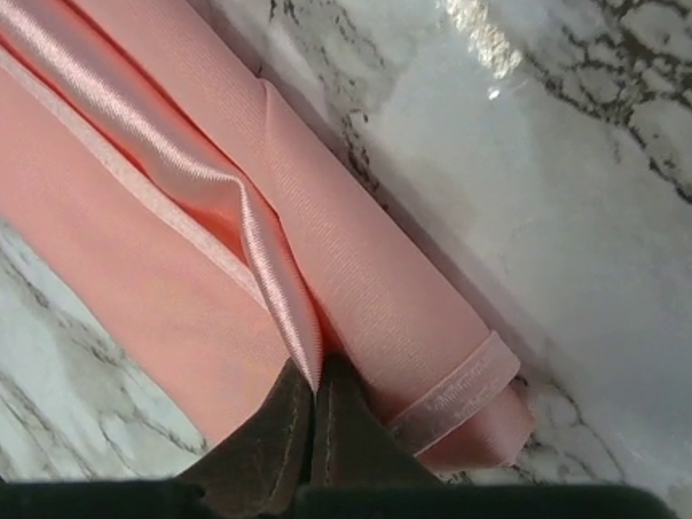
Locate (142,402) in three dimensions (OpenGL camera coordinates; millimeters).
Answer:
(-71, -50, -217)

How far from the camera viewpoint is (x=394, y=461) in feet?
0.277

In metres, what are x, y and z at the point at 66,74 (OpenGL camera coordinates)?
(-0.058, 0.038, -0.131)

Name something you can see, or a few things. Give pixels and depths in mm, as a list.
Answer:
- cloth (288, 320): 124 mm

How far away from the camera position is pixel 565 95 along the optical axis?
100 millimetres

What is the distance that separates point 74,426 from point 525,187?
22.2 cm

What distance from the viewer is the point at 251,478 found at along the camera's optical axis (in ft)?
0.257

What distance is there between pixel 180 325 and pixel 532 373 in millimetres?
84

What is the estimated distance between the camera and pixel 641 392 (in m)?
0.113

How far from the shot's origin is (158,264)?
14.9 cm

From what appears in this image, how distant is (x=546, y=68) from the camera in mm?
100

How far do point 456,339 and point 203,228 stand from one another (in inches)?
2.32

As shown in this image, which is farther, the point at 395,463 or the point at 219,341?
the point at 219,341

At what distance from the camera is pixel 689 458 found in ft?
0.370

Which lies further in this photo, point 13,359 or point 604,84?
point 13,359

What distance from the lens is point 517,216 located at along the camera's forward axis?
11.2cm

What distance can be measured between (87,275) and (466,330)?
0.337 ft

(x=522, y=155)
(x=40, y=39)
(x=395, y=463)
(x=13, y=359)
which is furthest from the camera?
(x=13, y=359)
